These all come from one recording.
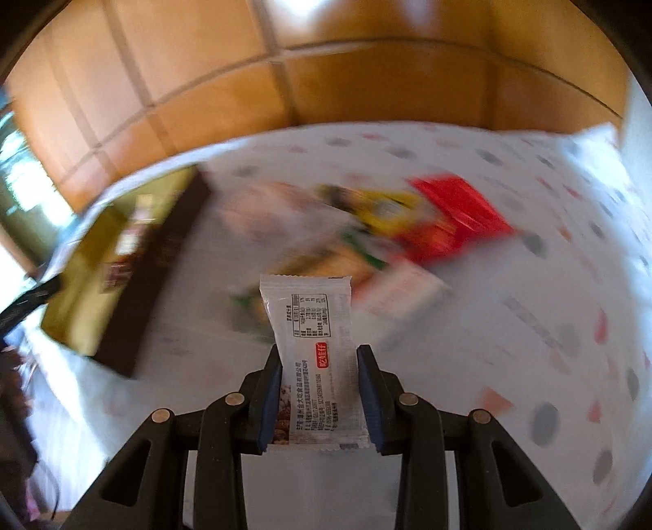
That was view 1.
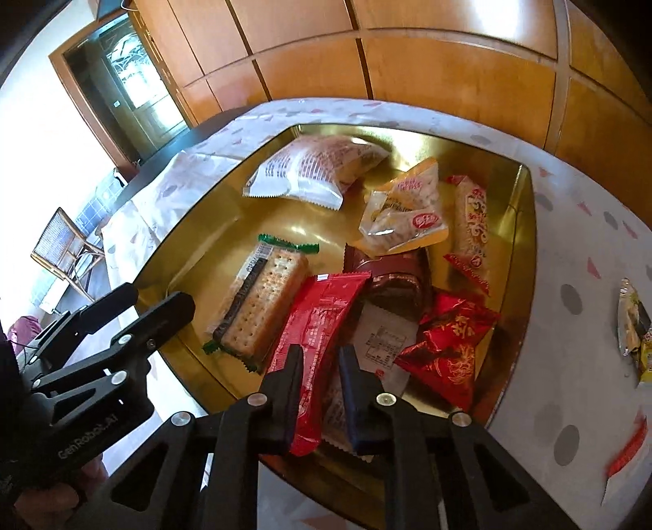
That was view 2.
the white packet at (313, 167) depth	0.183 metres
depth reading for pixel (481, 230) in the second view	0.151 metres
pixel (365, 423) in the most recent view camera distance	0.069 metres
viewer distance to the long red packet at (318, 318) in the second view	0.148 metres
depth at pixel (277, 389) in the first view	0.095 metres
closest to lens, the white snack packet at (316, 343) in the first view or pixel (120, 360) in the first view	the white snack packet at (316, 343) in the first view
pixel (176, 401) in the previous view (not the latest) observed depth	0.157 metres
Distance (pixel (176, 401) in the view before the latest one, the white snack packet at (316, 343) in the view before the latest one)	0.133 metres
